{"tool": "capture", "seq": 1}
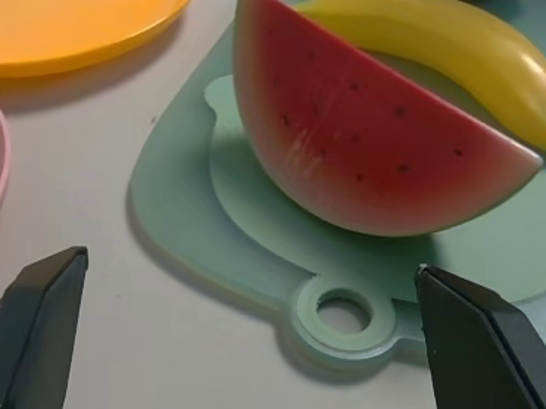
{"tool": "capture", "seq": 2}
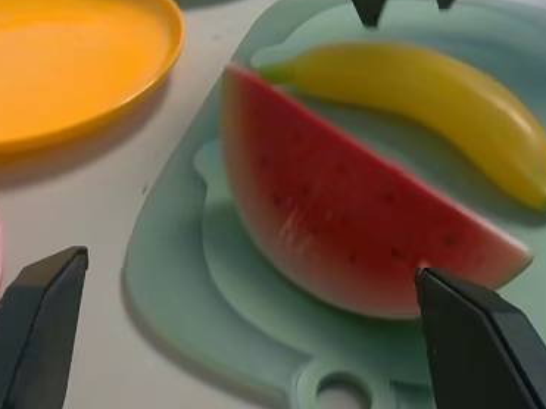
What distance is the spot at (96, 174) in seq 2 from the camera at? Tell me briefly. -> The spot at (96, 174) in seq 2 sits about 30.0 cm away.
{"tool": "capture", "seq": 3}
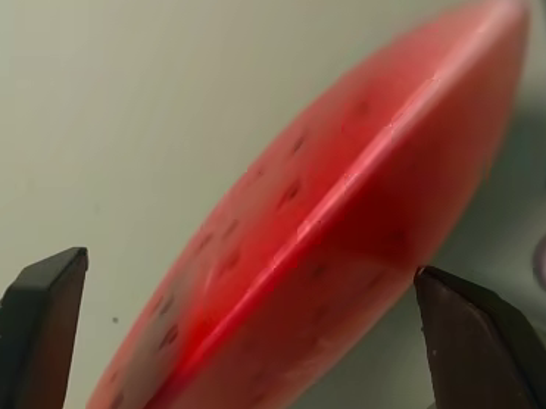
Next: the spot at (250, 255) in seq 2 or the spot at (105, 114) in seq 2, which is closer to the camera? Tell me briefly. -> It looks like the spot at (250, 255) in seq 2 is nearer.
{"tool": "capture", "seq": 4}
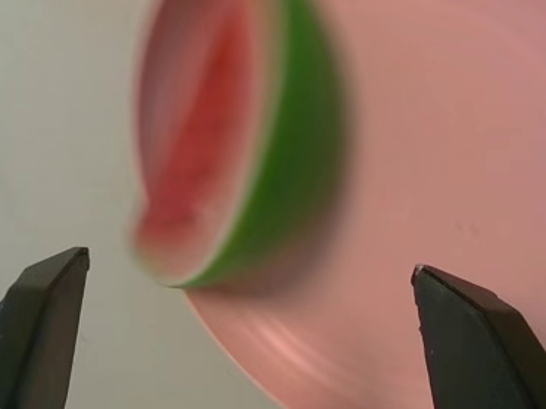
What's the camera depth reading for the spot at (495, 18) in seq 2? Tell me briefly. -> Somewhere near 40.1 cm.
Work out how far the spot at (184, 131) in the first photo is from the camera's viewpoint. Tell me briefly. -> Roughly 28.5 cm from the viewpoint.
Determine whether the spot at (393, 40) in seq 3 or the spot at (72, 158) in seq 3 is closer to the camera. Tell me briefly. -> The spot at (393, 40) in seq 3 is nearer.
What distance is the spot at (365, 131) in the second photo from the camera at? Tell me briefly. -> 31.7 cm.
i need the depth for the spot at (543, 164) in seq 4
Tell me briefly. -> Approximately 16.3 cm.
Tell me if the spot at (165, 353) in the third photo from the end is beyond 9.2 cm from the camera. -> yes
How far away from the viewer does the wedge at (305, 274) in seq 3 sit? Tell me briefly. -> 10.8 cm, roughly.
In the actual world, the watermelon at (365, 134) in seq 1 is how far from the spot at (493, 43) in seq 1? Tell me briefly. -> ~12.4 cm
